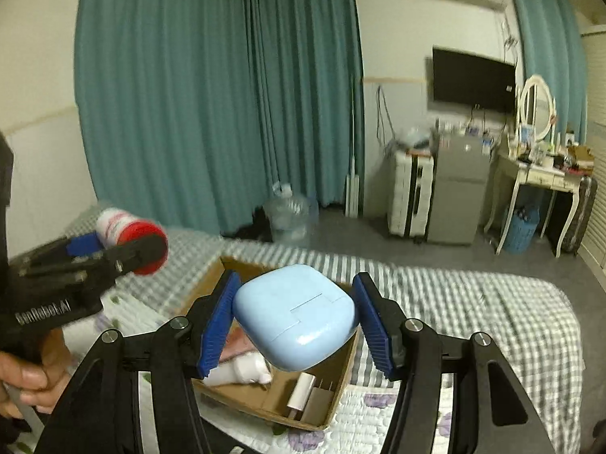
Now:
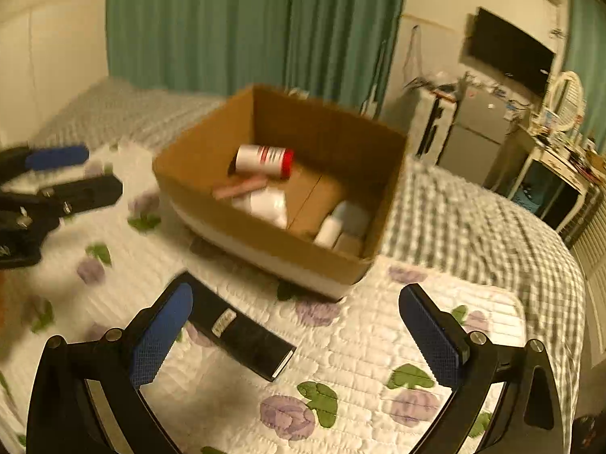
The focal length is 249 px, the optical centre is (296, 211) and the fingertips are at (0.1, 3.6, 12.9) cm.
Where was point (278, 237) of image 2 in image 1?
[258, 413]
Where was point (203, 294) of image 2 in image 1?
[215, 435]
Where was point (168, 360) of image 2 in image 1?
out of view
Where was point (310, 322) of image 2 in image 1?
[300, 448]
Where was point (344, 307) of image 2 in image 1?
[327, 432]
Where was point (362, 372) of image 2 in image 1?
out of view
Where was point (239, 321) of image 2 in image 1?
[246, 453]
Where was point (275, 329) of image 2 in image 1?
out of view
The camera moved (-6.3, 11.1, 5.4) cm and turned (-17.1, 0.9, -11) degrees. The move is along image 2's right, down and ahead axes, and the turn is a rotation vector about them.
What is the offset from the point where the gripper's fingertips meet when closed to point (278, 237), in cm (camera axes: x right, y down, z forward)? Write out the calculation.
Match in image 1: (258, 413)
Lens distortion: too large to triangulate
Depth ≈ 18.8 cm
Right of the camera = (x - centre x) × depth / focal length = (278 - 296) × 18.8 / 249 = -1.4 cm
Down from the camera = (y - centre y) × depth / focal length = (237 - 211) × 18.8 / 249 = 2.0 cm
From the fingertips = (right, down, depth) - fingertips = (-1.4, 2.0, 18.8) - (0.1, 3.6, 12.9) = (-1.5, -1.6, 5.9) cm
Would closing now pinch that exact spot? no
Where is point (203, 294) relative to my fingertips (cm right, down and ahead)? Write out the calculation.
Match in image 1: (215, 435)
Lens distortion: too large to triangulate
Depth ≈ 23.3 cm
Right of the camera ≈ -9.6 cm
Down from the camera ≈ 8.6 cm
From the fingertips = (right, down, depth) - fingertips = (-9.6, 8.6, 23.3) - (0.1, 3.6, 12.9) = (-9.7, 5.0, 10.4) cm
Would closing now pinch that exact spot? no
